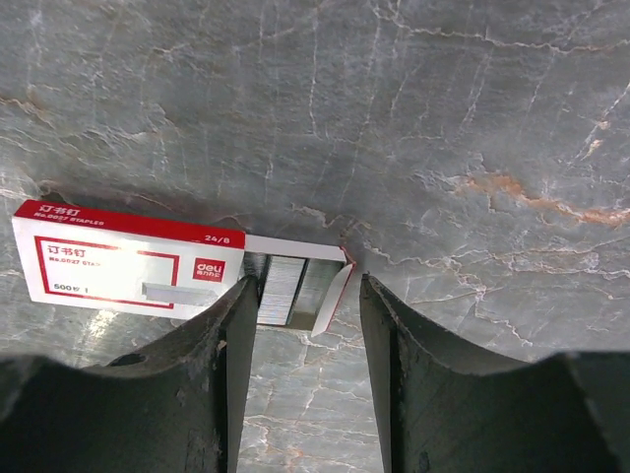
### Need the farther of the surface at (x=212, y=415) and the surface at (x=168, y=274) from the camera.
The surface at (x=168, y=274).

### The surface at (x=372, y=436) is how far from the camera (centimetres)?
24.3 centimetres.

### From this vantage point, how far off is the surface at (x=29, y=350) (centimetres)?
16.5 centimetres.

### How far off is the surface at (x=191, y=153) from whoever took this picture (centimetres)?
11.8 centimetres.

